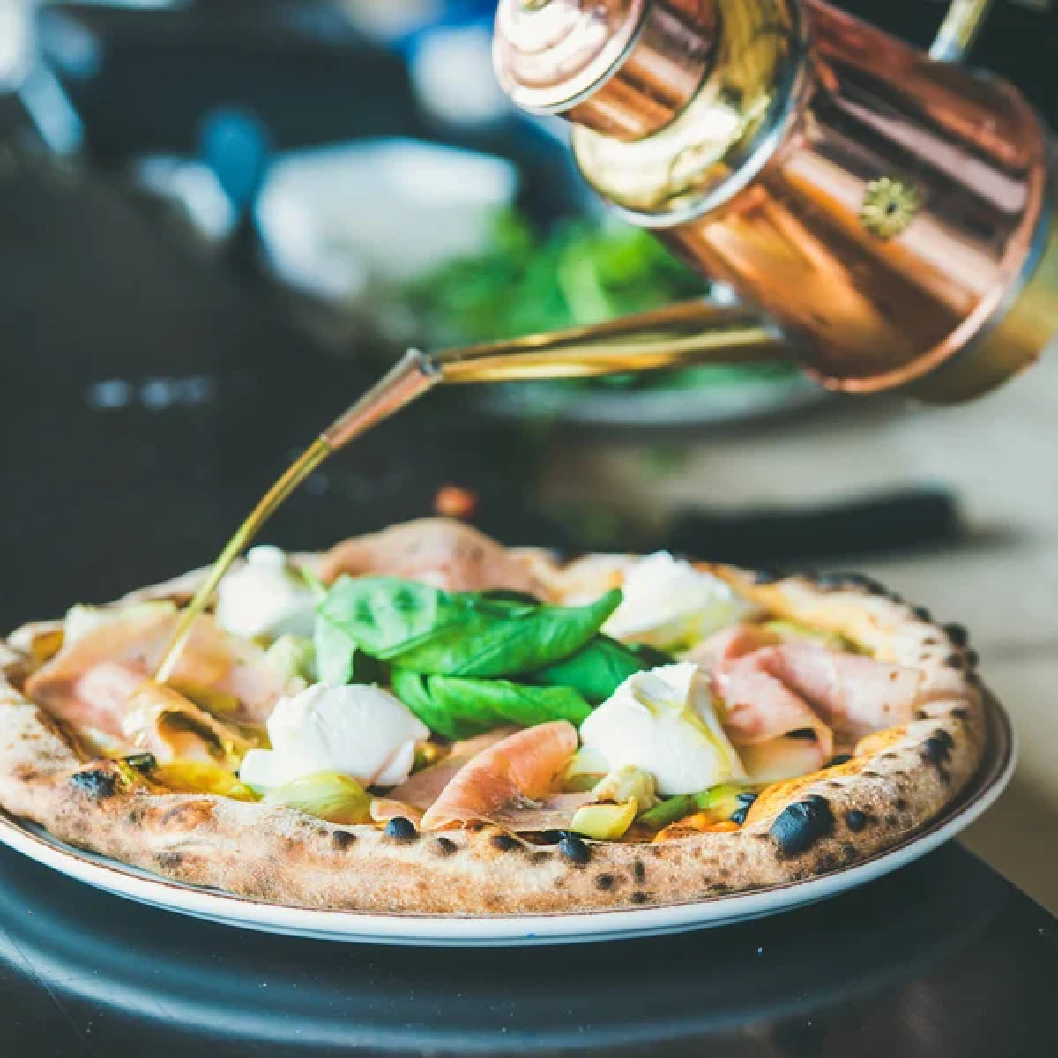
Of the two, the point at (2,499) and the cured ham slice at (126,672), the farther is the point at (2,499).
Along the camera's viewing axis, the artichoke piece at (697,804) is 67 centimeters out.
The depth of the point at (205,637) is 75 centimeters.
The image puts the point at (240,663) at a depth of 75 centimeters.
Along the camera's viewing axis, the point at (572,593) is 84 centimeters out.
